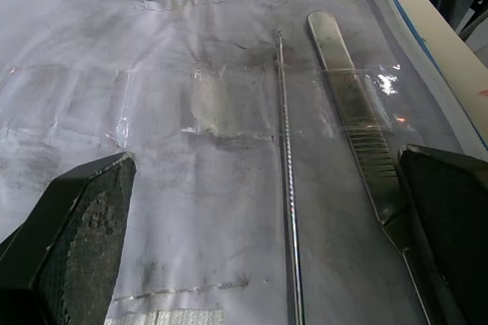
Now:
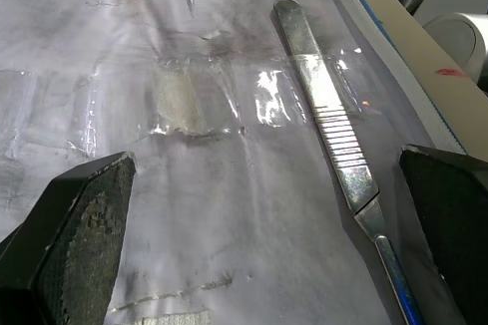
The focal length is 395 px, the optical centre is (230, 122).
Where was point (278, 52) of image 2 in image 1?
[315, 65]
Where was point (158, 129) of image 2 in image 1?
[189, 127]
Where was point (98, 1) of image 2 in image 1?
[144, 6]
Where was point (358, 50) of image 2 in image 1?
[397, 66]
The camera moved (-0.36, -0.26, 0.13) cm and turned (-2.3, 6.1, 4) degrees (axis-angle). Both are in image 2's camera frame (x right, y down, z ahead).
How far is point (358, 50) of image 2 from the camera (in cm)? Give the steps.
Match in image 1: (397, 66)
Lens distortion: small
Without the rotation = (397, 66) rotated by (2.3, -6.1, -4) degrees = (346, 42)
Parallax in x = 346 - 358 = -12 px
Pixels from centre = 346 - 230 = 116 px
Depth = (focal length * move right - pixels from centre * move ahead) / parallax = (395 * (-0.36) - 116 * 0.13) / (-12) = (-142.2 - 15.08) / (-12) = -157.28 / (-12) = 13.1 cm
